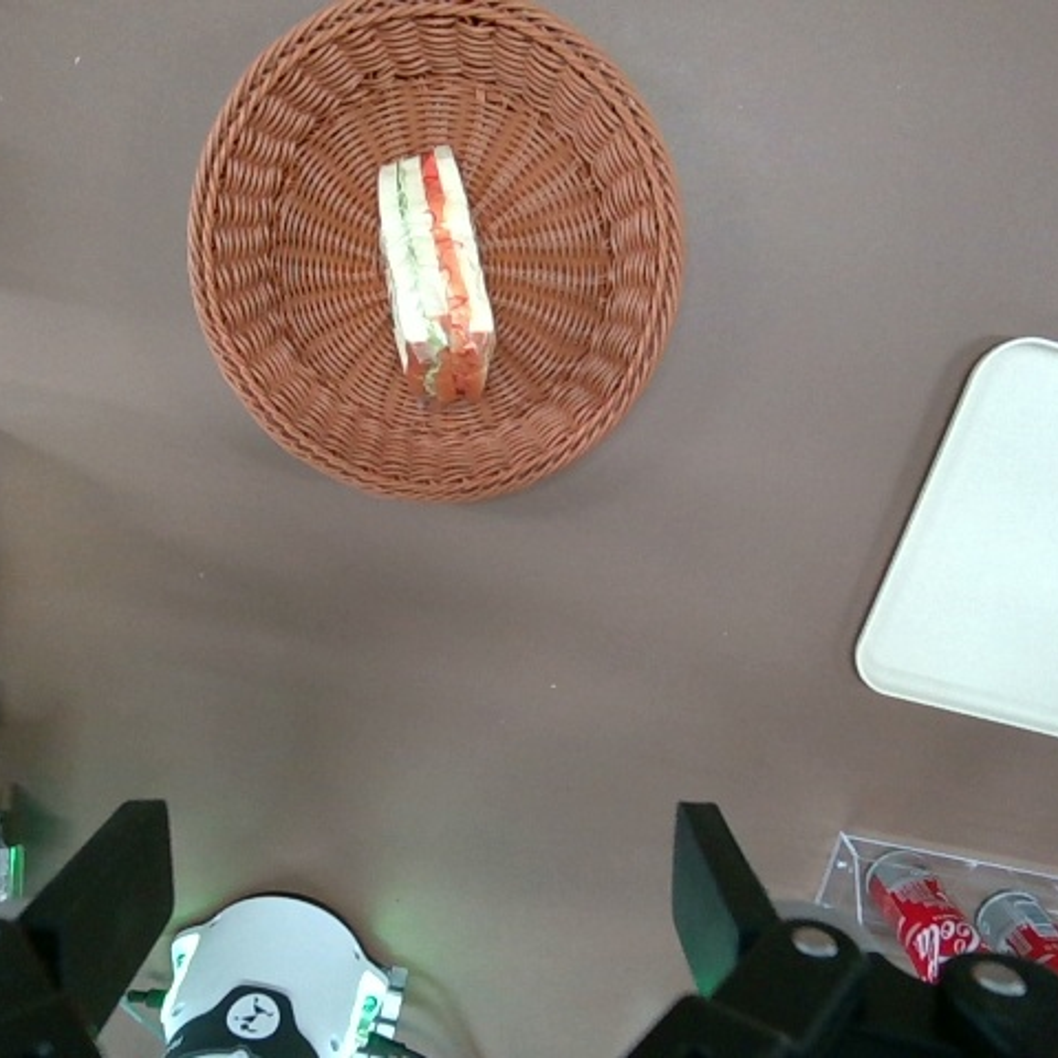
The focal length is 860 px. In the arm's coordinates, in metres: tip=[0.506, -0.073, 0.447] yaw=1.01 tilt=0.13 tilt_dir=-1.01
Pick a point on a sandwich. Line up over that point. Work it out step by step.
Sandwich: at (437, 274)
Going straight down, the gripper lands at: (506, 442)
Offset right in the image ≈ -0.033 m
Offset up in the image ≈ 0.106 m
Image right, in the arm's axes = (cos(yaw), sin(yaw)) = (cos(1.01), sin(1.01)) = (0.532, 0.847)
Image up, in the arm's axes = (-sin(yaw), cos(yaw)) = (-0.847, 0.532)
Move = offset right * image right + offset up * image up = -0.033 * (0.532, 0.847) + 0.106 * (-0.847, 0.532) = (-0.107, 0.028) m
New position = tip + move = (0.506, -0.073) + (-0.107, 0.028) = (0.399, -0.045) m
Length of the move = sqrt((-0.107)^2 + 0.028^2) = 0.111 m
Lined up before the move (within 0.02 m)? 0.111 >= 0.02, so no
